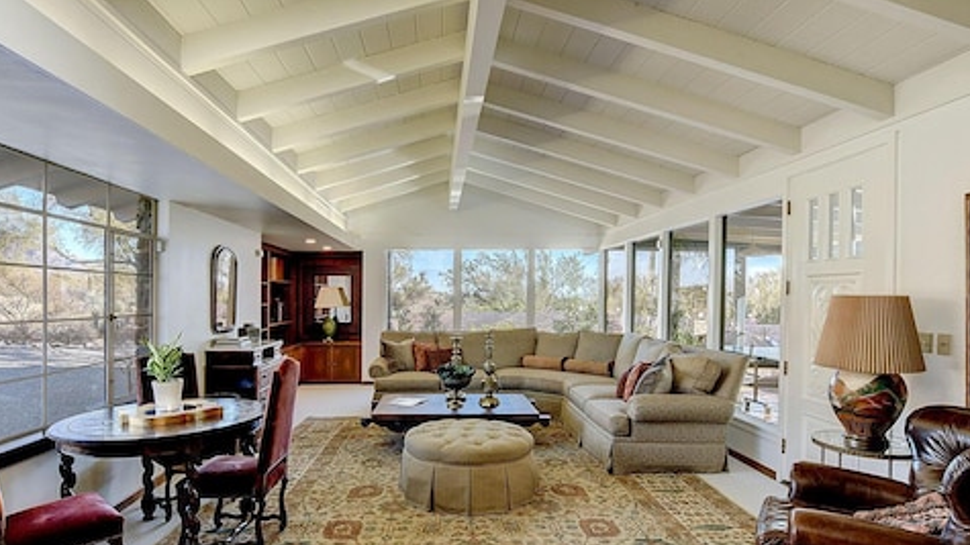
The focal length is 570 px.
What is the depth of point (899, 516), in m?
2.262
